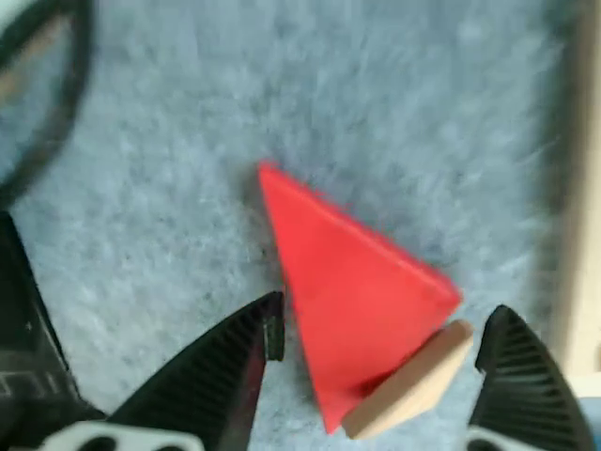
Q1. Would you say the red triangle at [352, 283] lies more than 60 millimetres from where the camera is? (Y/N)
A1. Y

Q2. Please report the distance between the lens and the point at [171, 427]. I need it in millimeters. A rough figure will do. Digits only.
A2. 77

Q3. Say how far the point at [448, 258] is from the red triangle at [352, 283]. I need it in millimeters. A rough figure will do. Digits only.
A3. 30

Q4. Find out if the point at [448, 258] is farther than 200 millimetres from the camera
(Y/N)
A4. N

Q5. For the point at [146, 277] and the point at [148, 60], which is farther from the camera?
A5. point at [146, 277]

